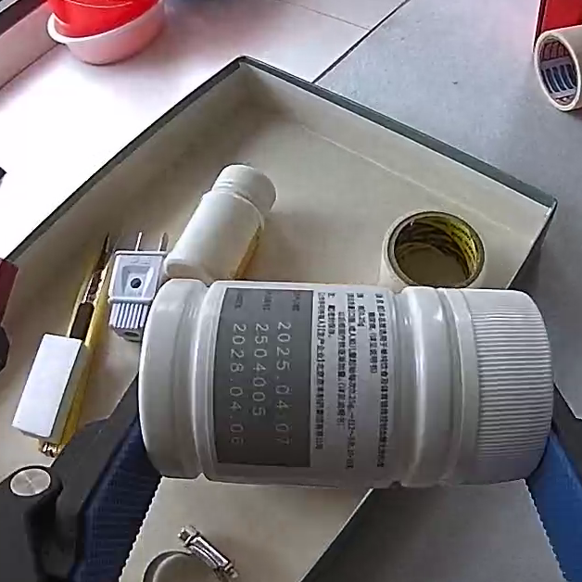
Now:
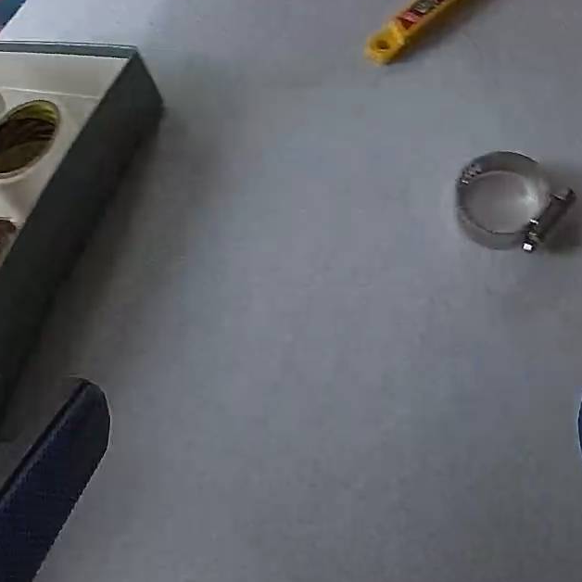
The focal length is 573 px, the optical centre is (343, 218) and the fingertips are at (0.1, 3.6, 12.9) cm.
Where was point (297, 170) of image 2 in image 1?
out of view
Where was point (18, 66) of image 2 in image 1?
[422, 160]
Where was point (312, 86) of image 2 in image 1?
out of view
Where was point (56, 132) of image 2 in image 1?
[477, 258]
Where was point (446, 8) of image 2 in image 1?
out of view
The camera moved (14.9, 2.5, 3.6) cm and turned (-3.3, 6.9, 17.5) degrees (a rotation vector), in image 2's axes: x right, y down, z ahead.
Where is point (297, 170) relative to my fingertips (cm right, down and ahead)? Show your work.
Same point in image 1: out of view, so can't triangulate
Estimated depth: about 22.9 cm
Right of the camera = (x - centre x) * depth / focal length = (297 - 343) * 22.9 / 573 = -1.8 cm
Down from the camera = (y - centre y) * depth / focal length = (170 - 218) * 22.9 / 573 = -1.9 cm
Offset = (right, down, depth) - fingertips = (-1.8, -1.9, 22.9) - (0.1, 3.6, 12.9) = (-1.9, -5.5, 10.0) cm
Is that point where the fingertips would close? no
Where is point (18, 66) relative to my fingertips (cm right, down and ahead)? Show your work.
Same point in image 1: (422, 160)
Lens distortion: too large to triangulate
Estimated depth: about 26.6 cm
Right of the camera: about -17.6 cm
Down from the camera: about -8.3 cm
Offset = (right, down, depth) - fingertips = (-17.6, -8.3, 26.6) - (0.1, 3.6, 12.9) = (-17.7, -11.9, 13.7) cm
Is that point where the fingertips would close? no
